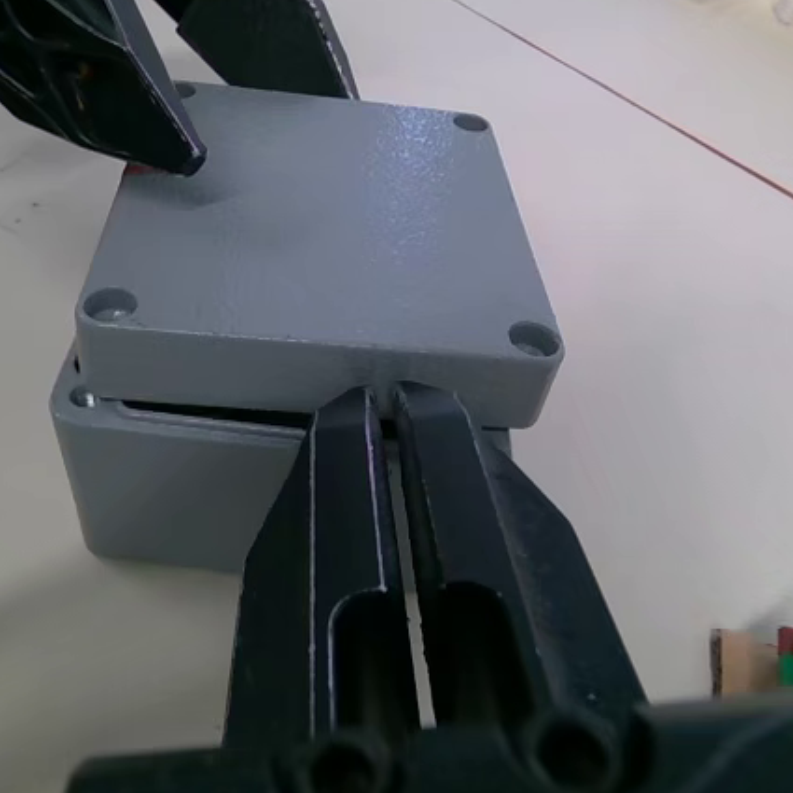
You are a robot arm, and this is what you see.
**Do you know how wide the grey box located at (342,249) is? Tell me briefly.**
Around 66 millimeters across.

